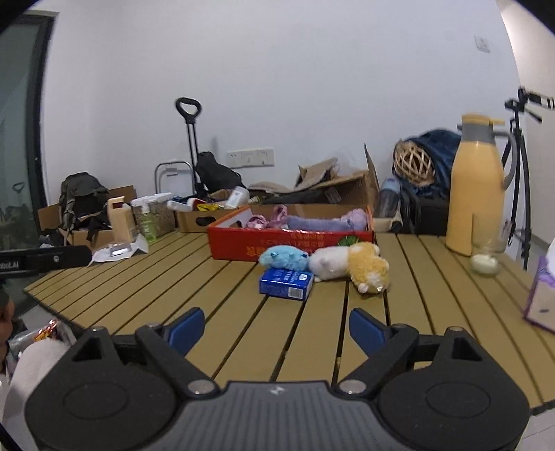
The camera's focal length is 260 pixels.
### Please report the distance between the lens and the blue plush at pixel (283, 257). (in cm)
Looks like 40.5 cm.

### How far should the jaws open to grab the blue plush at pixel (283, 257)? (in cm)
Just about 3.9 cm.

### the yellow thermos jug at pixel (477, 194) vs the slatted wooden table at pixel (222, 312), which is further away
The yellow thermos jug, it's more distant.

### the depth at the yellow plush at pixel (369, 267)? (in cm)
Close to 34.9 cm.

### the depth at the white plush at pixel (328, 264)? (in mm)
Looks like 396 mm.

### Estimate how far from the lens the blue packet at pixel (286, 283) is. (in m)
It's roughly 0.372 m from the lens.

